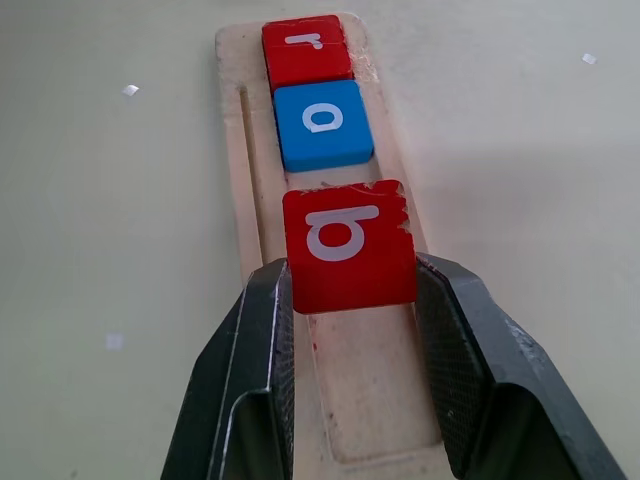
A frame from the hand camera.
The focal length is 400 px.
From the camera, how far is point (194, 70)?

0.158 m

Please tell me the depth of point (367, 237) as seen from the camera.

0.095 m

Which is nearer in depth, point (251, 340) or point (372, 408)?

point (251, 340)

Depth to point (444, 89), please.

0.159 m

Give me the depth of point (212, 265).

0.130 m

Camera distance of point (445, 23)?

0.171 m

